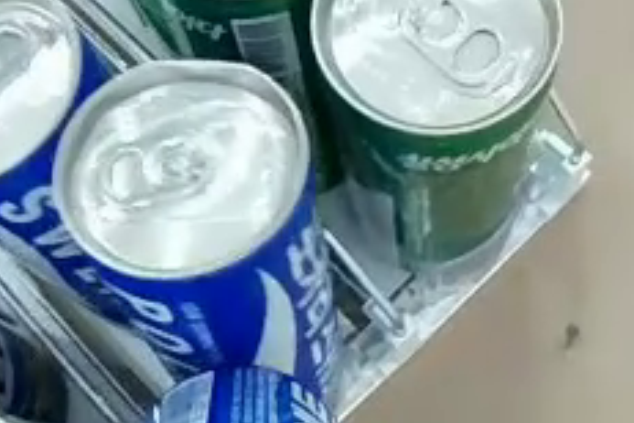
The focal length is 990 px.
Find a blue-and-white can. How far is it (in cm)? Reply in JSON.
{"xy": [188, 157], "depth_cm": 18.8}
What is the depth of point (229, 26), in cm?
21.5
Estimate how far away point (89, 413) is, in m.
0.33
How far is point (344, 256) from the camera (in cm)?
32.6
